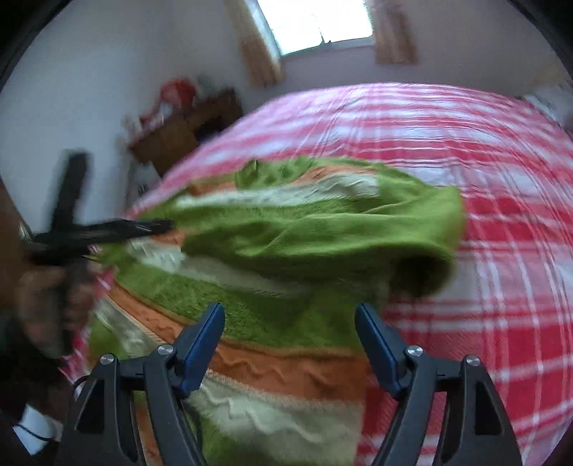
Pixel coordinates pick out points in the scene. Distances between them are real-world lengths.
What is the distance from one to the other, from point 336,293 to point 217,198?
0.839 ft

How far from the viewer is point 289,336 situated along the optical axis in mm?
147

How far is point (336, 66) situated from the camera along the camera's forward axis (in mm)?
1432

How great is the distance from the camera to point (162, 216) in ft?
1.144

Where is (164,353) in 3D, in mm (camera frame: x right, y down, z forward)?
(-48, 42, 68)

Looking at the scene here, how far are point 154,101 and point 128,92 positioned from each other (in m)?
0.340

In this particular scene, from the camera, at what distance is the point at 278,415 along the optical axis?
0.107 metres

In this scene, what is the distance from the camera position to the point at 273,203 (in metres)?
0.277

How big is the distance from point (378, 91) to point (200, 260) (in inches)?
37.01

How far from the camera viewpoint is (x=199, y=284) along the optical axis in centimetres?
21.3

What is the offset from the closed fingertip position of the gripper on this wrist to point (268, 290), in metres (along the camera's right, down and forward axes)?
(-0.017, 0.000, 0.052)

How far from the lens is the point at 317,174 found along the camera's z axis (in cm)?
28.7

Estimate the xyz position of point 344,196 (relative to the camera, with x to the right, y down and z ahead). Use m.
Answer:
(0.062, -0.054, 0.228)

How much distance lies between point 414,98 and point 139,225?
84.4 cm

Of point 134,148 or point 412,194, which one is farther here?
point 134,148

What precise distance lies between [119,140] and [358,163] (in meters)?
2.135

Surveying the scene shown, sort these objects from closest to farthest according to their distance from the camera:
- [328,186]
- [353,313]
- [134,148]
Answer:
[353,313] < [328,186] < [134,148]

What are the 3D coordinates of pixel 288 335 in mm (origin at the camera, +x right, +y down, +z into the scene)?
(1, 63, 148)

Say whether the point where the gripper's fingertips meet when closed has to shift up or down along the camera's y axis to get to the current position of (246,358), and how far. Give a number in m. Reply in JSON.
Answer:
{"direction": "down", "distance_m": 0.045}

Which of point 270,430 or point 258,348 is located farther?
point 258,348

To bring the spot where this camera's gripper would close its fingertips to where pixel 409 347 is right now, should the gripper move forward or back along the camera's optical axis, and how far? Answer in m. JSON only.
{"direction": "back", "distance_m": 0.058}

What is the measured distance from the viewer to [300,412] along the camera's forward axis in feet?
0.345

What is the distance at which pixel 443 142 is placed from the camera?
277 millimetres

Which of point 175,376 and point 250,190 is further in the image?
point 250,190

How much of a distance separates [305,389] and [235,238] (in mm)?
156

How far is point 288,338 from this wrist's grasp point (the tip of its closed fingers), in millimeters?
33

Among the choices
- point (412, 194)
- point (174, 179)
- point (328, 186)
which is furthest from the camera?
point (174, 179)
